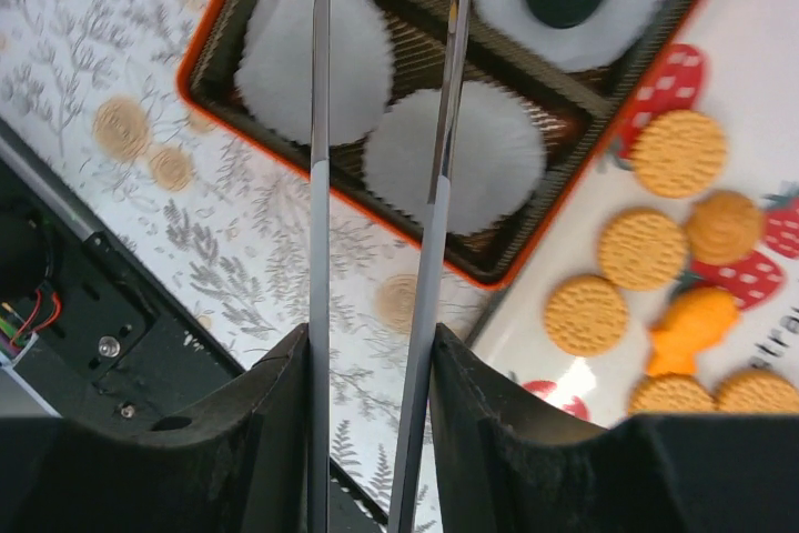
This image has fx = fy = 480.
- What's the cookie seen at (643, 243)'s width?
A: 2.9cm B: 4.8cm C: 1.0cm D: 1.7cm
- B: 4.8cm
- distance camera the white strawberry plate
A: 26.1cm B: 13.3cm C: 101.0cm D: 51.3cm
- A: 26.1cm
